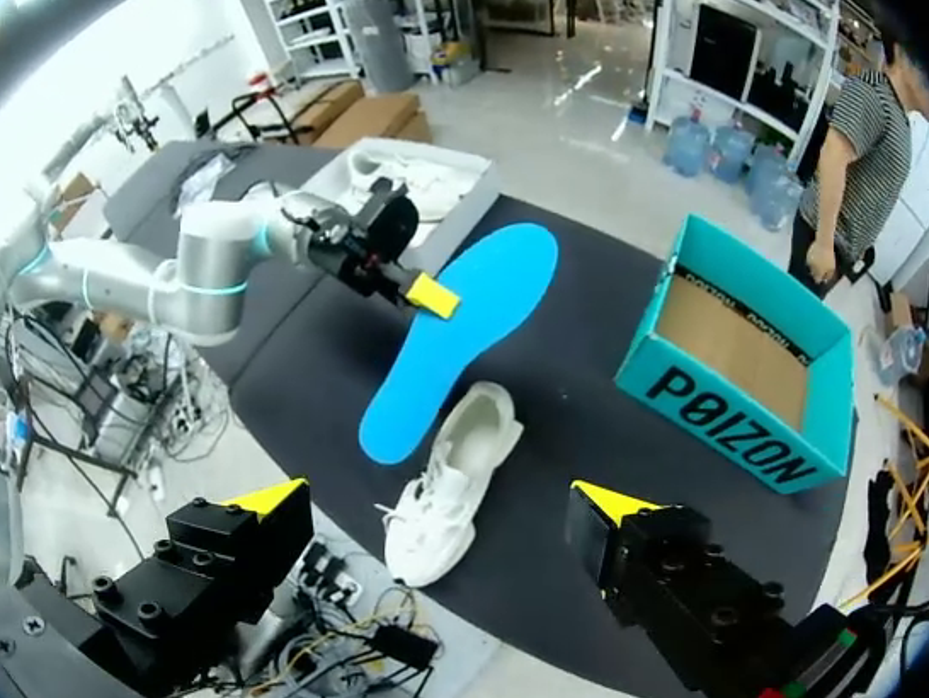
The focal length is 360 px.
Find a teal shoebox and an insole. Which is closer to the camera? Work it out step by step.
Teal shoebox: at (739, 354), depth ≈ 48.8 cm
Insole: at (501, 274), depth ≈ 30.8 cm
Compare the depths: 30.8 < 48.8
Closer to the camera: insole
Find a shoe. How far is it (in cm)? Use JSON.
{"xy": [429, 525], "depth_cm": 39.8}
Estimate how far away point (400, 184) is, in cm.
68.1
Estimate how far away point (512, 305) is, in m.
0.30
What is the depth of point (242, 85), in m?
3.17
